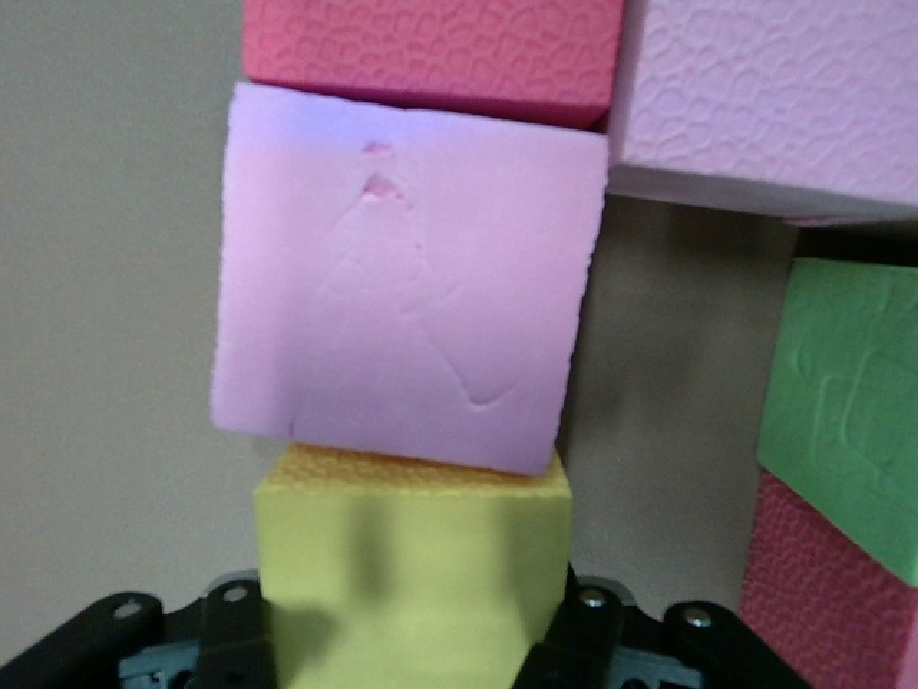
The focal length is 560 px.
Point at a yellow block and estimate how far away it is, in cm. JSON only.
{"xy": [413, 567], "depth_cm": 10.6}
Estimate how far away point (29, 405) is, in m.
0.162
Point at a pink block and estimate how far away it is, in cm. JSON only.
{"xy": [409, 294], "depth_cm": 9.6}
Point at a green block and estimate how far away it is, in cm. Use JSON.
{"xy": [846, 409], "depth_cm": 12.5}
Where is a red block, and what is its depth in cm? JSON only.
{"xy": [432, 49], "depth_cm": 8.9}
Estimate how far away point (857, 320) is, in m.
0.124
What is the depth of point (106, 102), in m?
0.144
